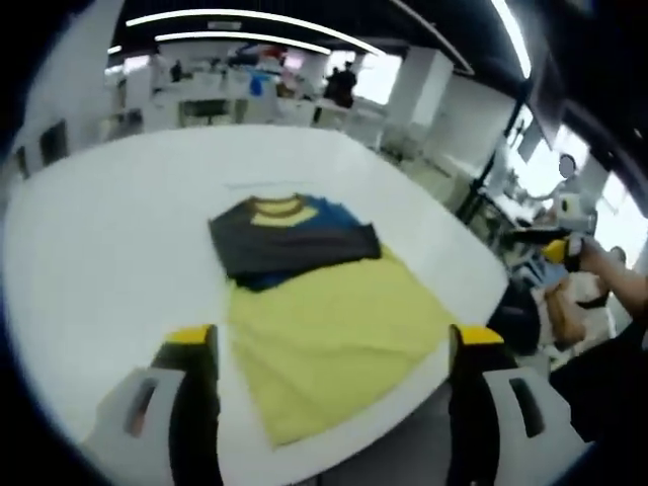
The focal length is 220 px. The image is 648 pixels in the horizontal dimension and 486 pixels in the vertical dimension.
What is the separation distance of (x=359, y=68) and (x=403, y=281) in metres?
6.481

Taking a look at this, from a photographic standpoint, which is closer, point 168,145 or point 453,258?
point 453,258

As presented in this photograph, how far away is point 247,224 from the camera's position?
398 millimetres

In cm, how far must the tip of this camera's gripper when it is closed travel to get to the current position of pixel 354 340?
19.0

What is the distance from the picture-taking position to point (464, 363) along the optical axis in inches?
2.52

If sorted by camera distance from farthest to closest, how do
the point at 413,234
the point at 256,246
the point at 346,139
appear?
1. the point at 346,139
2. the point at 413,234
3. the point at 256,246

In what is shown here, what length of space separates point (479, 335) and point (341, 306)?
0.258 m

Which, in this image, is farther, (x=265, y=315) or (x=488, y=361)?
(x=265, y=315)

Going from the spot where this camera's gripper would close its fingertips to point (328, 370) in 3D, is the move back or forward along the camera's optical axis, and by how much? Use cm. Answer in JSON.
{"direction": "forward", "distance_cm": 11.5}

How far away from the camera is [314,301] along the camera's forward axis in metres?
0.316

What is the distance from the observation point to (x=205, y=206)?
15.95 inches

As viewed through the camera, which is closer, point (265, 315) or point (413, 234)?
point (265, 315)

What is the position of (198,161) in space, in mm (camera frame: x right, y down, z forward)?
(-407, -231, 539)

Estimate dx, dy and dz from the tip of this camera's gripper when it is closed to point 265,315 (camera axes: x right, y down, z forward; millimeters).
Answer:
(-88, 57, 148)

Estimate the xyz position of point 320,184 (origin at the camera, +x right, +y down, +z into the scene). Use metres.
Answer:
(-0.033, -0.151, 0.611)

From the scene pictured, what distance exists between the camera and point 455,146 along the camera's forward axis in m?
4.002

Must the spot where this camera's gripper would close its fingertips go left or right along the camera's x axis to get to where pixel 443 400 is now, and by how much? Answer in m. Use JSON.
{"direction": "right", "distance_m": 0.175}

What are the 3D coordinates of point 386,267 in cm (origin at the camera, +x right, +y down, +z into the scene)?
(10.8, 6.1, 41.8)

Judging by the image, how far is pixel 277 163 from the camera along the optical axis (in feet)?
2.123

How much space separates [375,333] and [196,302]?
10.54 inches

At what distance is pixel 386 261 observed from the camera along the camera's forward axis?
43.3 centimetres

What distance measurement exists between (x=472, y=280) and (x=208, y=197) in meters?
0.682

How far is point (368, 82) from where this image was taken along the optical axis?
459.4 cm

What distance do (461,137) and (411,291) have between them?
4.970 metres

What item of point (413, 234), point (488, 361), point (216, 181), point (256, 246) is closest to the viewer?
point (488, 361)

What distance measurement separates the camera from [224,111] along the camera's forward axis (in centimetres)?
251.7

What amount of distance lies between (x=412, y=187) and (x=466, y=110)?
181.20 inches
